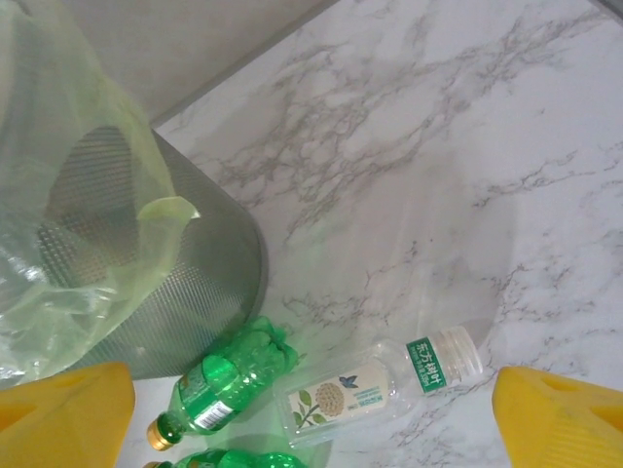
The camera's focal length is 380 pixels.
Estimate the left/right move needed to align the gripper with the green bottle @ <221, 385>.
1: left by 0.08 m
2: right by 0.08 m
1: left by 0.08 m
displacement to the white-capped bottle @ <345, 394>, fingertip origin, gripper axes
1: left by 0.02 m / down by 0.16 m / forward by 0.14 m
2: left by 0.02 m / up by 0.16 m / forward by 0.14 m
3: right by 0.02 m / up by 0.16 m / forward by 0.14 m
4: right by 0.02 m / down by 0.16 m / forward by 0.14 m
4: right by 0.02 m / down by 0.16 m / forward by 0.14 m
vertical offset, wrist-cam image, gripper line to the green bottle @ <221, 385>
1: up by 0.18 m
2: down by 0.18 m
2: down by 0.18 m
